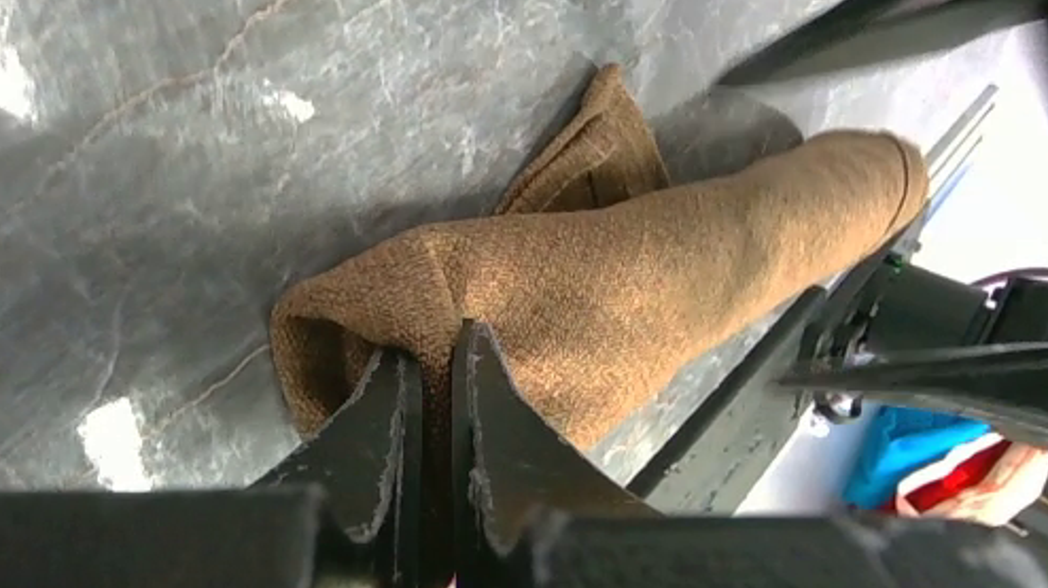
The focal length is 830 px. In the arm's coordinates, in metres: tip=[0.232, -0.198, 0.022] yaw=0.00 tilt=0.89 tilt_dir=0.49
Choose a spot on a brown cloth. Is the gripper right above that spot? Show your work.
Brown cloth: pixel (605, 274)
Where the gripper would land: (370, 306)
Error right in the image ~ 0.042 m
Error up in the image ~ -0.001 m
Image right, in the arm's axes = (cos(yaw), sin(yaw)) = (cos(0.00), sin(0.00)) = (1.000, 0.000)
Image up, in the arm's axes = (-sin(yaw), cos(yaw)) = (0.000, 1.000)
Move = error right * image right + error up * image up = 0.042 * (1.000, 0.000) + (-0.001) * (0.000, 1.000) = (0.042, -0.001) m
Goal = tip + move = (0.232, -0.198) + (0.042, -0.001) = (0.274, -0.199) m
Length of the move = sqrt(0.042**2 + (-0.001)**2) = 0.042 m
Lined up (within 0.02 m)? 0.042 >= 0.02, so no
